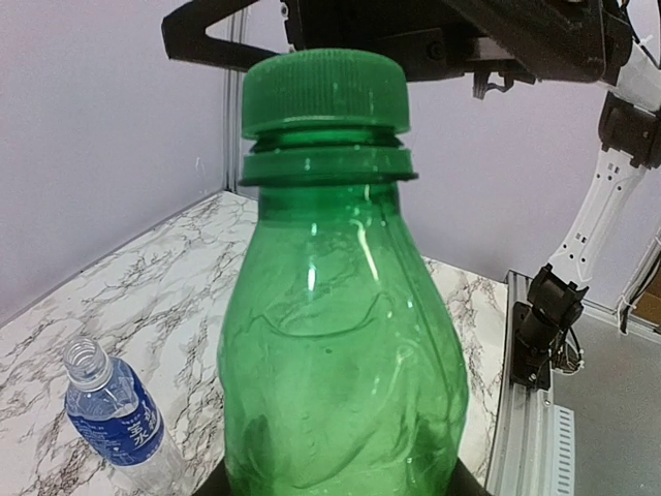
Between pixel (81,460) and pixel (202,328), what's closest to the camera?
That's pixel (81,460).
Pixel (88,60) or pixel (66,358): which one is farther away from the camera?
It would be pixel (88,60).
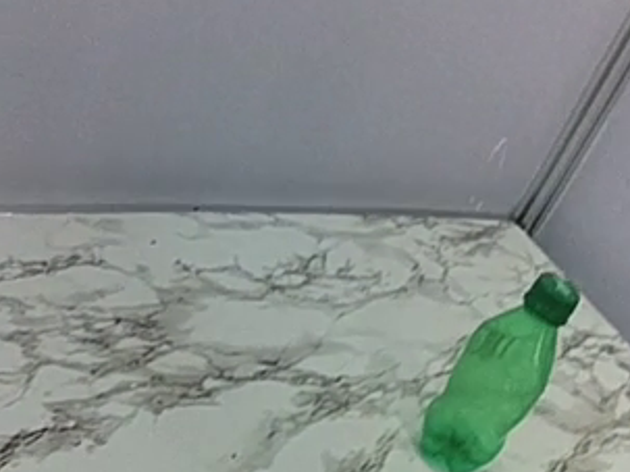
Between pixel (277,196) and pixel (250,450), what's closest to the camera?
That's pixel (250,450).
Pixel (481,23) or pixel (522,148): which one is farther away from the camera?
It would be pixel (522,148).
